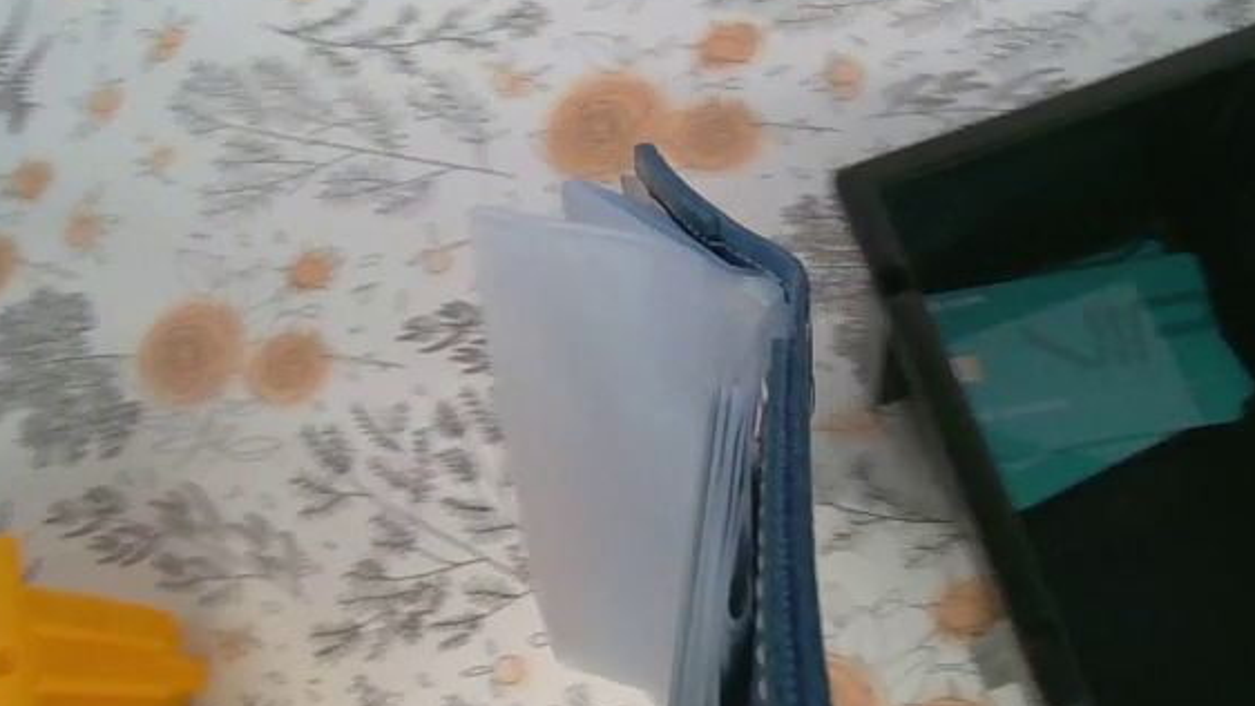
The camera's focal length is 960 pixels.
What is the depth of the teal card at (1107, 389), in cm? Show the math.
Physical size ≈ 5.9 cm
Opposite edges: (1058, 273), (1135, 454)
Size in pixels = √((1135 - 1058)² + (454 - 273)²) = 197 px
Distance from the camera = focal length × physical size / size in pixels = 960 × 5.9 / 197 = 28.8 cm
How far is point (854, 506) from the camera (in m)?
0.298
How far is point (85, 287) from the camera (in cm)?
36.3
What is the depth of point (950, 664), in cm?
28.1
